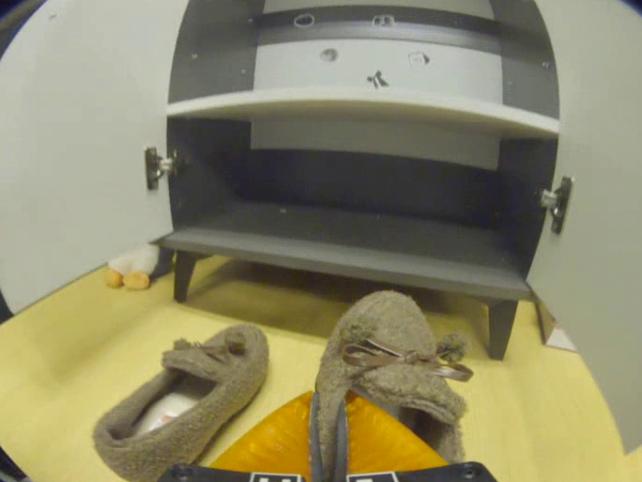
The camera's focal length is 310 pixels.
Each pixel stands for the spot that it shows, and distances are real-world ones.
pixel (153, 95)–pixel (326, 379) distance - 40 centimetres
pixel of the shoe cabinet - (350, 251)
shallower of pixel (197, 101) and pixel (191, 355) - pixel (191, 355)
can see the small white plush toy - YES
